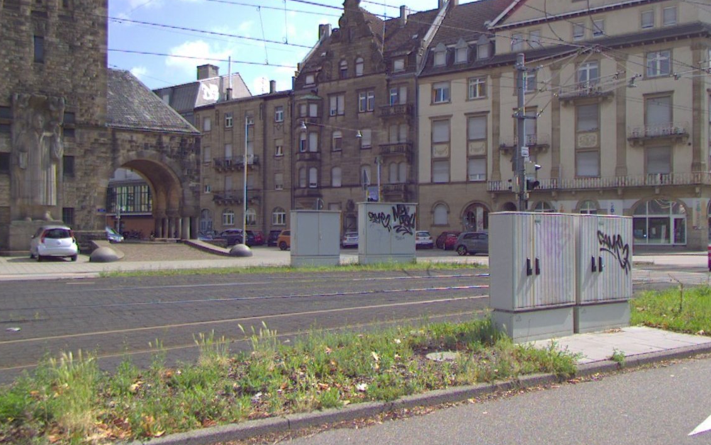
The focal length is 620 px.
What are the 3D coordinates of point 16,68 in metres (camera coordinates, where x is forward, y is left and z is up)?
(31.49, 17.71, 7.69)

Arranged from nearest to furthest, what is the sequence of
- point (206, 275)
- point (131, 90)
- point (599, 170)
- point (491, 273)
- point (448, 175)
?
point (491, 273), point (206, 275), point (131, 90), point (599, 170), point (448, 175)

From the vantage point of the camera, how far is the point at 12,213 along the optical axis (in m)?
31.3

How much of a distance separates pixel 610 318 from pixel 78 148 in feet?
103

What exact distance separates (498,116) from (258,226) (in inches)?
1127

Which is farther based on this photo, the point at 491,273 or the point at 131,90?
the point at 131,90

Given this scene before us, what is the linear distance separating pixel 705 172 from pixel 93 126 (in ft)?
140

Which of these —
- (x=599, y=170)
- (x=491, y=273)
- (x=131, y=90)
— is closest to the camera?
(x=491, y=273)

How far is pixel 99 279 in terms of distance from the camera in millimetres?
14247

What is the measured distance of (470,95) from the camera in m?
55.9

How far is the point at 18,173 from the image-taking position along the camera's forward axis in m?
31.4

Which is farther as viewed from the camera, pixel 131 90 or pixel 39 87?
pixel 131 90

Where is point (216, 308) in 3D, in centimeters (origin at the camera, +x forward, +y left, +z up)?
(933, 212, -126)

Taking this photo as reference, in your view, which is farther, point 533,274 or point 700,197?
point 700,197

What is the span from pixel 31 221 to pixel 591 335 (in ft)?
101

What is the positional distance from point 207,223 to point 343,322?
6820 cm

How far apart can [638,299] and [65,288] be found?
10676 mm

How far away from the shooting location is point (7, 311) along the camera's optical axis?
8.80m

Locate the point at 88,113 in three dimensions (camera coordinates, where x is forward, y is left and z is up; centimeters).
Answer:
(3335, 1466, 574)

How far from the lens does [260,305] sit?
376 inches

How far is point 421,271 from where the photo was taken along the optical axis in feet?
57.0

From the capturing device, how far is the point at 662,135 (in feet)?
157

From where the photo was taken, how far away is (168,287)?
12.6 metres
